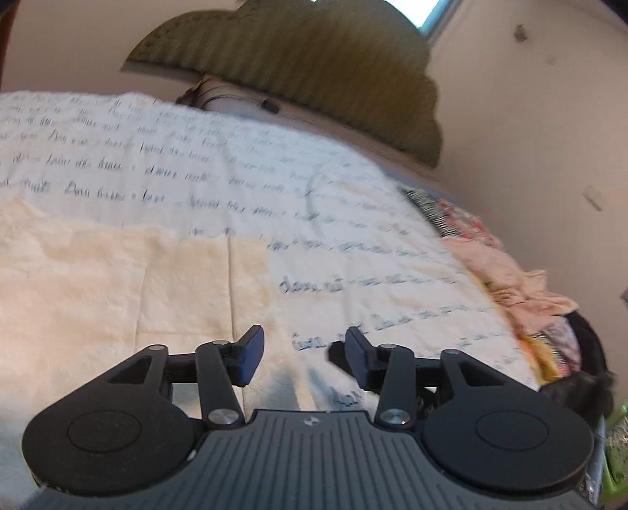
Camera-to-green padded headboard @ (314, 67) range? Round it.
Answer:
1.20 metres.
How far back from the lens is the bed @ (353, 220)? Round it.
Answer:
0.49 metres.
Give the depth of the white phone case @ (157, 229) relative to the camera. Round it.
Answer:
No white phone case visible.
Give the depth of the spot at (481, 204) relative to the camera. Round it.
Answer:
1.70 metres.
